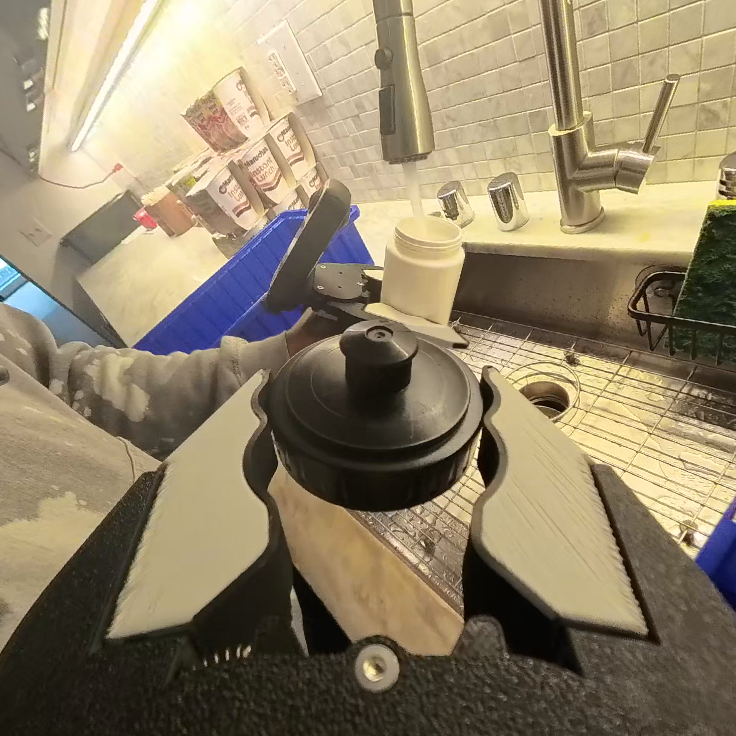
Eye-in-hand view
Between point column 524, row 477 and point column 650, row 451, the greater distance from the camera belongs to point column 650, row 451.
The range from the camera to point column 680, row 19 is 40.7 cm.
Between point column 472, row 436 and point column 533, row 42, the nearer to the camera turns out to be point column 472, row 436.
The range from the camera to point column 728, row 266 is 37.8 cm.
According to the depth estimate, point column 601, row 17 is 44.8 cm from the camera.
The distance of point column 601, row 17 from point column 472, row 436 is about 54.7 cm.
